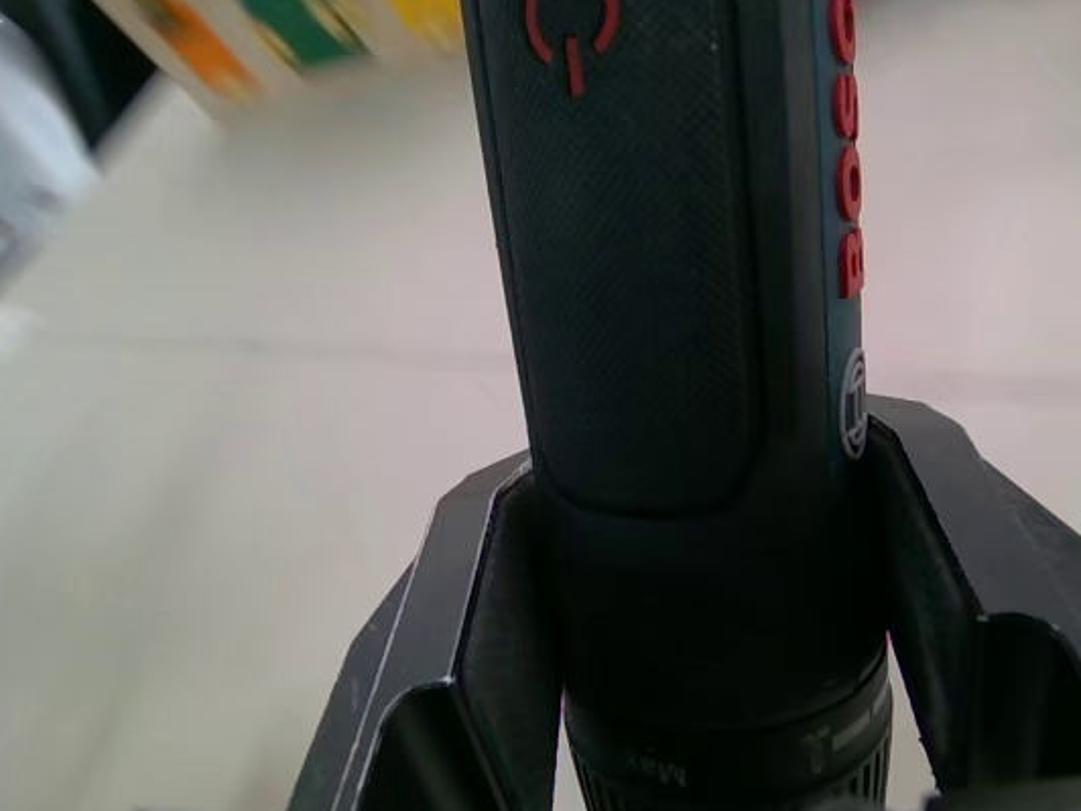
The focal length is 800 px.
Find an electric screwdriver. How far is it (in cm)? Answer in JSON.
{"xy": [667, 96], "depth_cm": 6.0}
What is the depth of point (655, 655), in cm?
7.4
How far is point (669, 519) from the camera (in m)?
0.07
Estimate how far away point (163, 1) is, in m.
0.52
